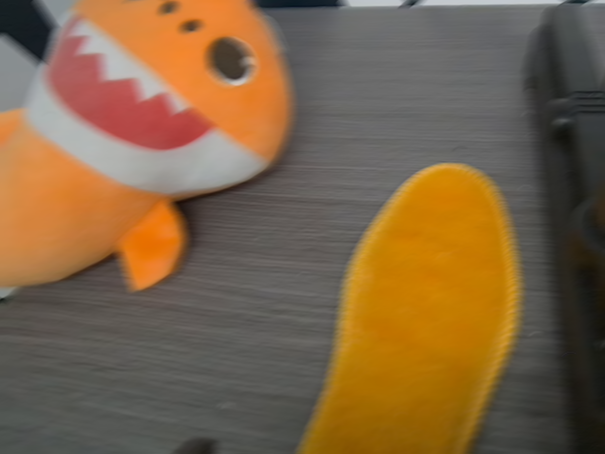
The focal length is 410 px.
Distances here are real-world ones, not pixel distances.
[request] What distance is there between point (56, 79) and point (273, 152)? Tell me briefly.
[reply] My estimate is 9.8 cm.
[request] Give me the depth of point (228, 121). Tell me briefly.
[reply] Roughly 22.3 cm from the viewpoint.
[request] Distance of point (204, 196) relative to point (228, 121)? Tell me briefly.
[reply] Estimated: 6.1 cm.
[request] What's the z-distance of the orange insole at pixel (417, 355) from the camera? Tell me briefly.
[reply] Around 16.0 cm.
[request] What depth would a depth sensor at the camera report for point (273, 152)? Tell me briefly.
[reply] Somewhere near 24.5 cm.
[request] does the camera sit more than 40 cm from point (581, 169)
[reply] no
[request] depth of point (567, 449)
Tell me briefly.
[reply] 12.7 cm from the camera.
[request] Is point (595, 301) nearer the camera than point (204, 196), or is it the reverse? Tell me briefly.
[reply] Should be point (595, 301).
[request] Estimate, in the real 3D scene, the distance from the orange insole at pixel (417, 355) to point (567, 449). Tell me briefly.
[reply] Looks like 6.2 cm.
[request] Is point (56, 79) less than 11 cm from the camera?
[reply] no
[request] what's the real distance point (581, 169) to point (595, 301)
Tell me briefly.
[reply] About 5.8 cm, straight-line.
